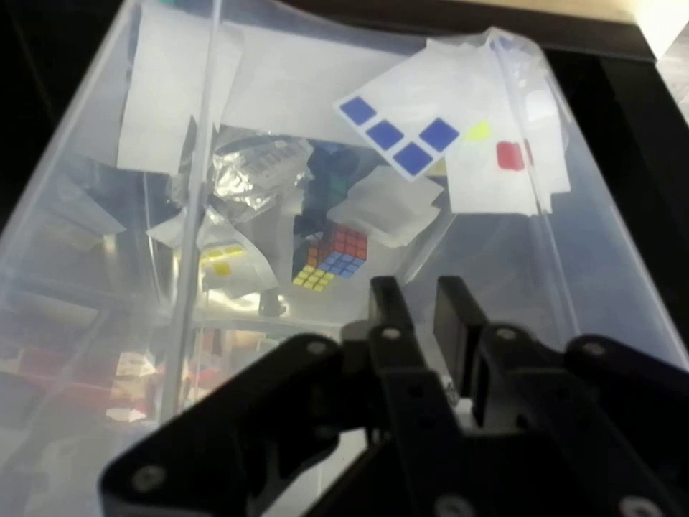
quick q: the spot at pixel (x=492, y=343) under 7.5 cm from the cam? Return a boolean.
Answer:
false
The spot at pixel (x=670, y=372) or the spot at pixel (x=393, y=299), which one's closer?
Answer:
the spot at pixel (x=670, y=372)
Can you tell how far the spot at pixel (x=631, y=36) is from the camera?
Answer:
33.4 cm
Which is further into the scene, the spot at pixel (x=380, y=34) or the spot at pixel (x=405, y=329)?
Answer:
the spot at pixel (x=380, y=34)
